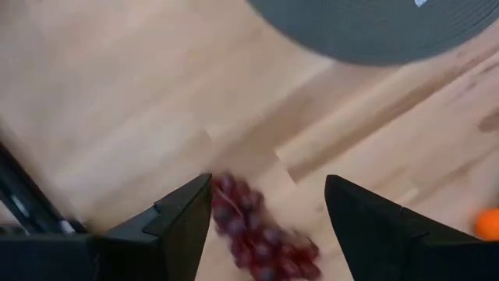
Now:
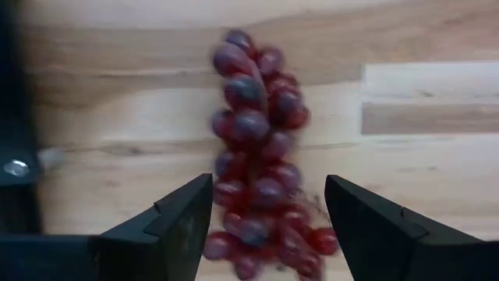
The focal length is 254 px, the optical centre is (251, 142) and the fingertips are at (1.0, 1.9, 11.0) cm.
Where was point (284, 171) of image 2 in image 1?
[265, 233]
